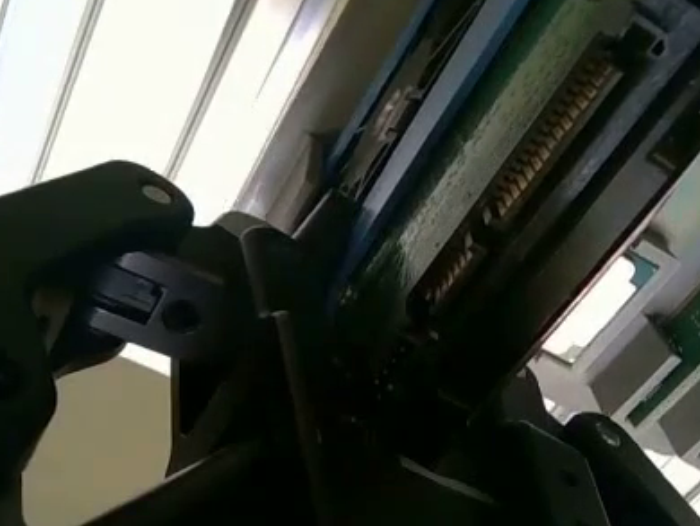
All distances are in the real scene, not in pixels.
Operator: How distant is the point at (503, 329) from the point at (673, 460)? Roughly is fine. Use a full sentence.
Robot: The 3D distance between the point at (673, 460) and the point at (503, 329) comes to 24 cm.
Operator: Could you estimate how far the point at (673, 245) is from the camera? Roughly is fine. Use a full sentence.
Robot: Seen from the camera, the point at (673, 245) lies at a depth of 24 cm.
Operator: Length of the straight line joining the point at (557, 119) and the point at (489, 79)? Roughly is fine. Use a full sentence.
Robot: The 3D distance between the point at (557, 119) and the point at (489, 79) comes to 2 cm.
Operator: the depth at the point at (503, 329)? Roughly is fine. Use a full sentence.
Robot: As far as I can tell, the point at (503, 329) is 10 cm from the camera.
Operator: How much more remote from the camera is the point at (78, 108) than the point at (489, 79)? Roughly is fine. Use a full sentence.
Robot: Relative to the camera, the point at (78, 108) is deeper than the point at (489, 79) by 11 cm.
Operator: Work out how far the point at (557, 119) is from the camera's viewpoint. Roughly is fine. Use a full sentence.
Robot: The camera's distance to the point at (557, 119) comes out to 10 cm.
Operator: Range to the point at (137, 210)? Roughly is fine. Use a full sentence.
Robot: The range from the camera to the point at (137, 210) is 10 cm.
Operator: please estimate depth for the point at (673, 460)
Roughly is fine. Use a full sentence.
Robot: The point at (673, 460) sits 30 cm from the camera.
